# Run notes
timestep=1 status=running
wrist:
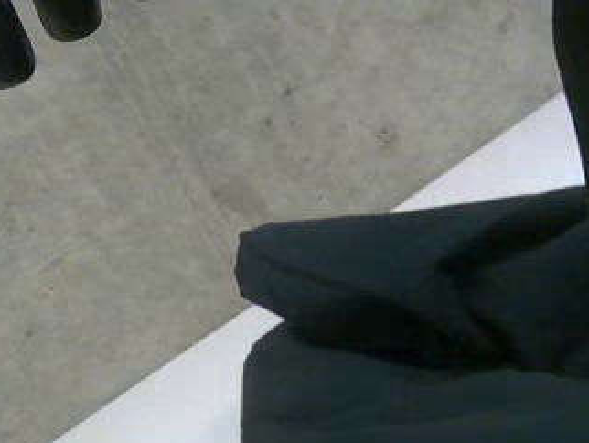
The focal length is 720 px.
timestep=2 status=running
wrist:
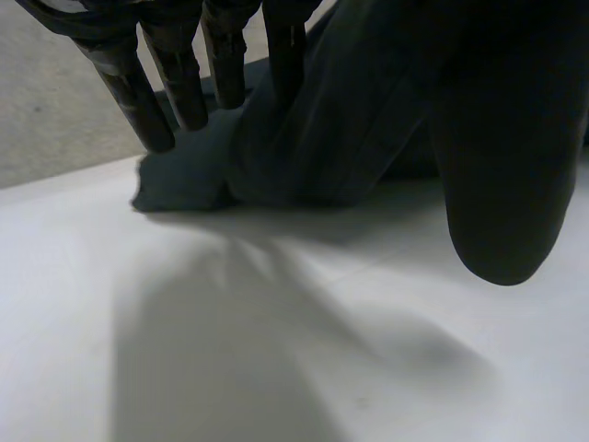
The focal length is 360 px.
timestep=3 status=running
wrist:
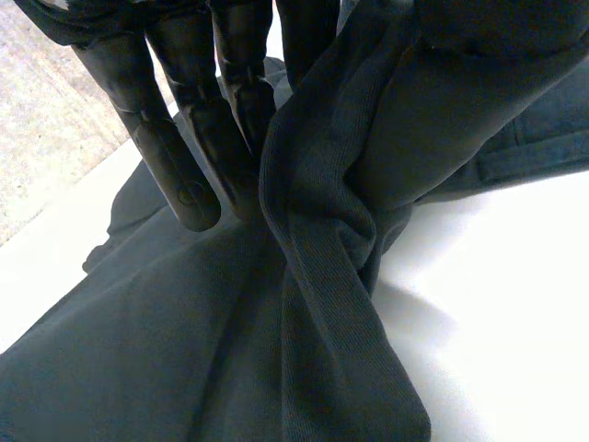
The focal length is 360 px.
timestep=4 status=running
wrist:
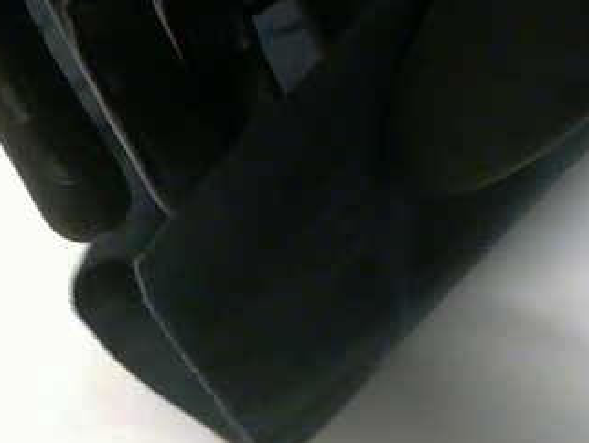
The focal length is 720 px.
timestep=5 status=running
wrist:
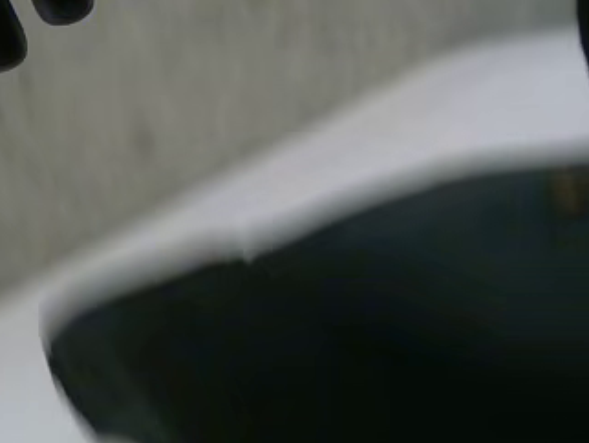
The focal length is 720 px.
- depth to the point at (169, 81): 0.707 m
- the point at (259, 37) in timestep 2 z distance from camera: 0.644 m
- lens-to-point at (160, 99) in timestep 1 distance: 0.703 m
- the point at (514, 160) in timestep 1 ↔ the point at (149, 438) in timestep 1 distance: 0.452 m
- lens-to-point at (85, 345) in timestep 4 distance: 0.323 m
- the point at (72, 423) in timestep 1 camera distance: 0.679 m
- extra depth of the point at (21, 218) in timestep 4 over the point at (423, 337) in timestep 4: 0.135 m
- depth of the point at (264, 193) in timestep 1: 0.747 m
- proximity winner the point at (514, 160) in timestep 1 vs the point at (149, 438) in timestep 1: the point at (149, 438) in timestep 1
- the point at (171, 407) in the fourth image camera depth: 0.289 m
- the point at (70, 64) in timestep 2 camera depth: 0.536 m
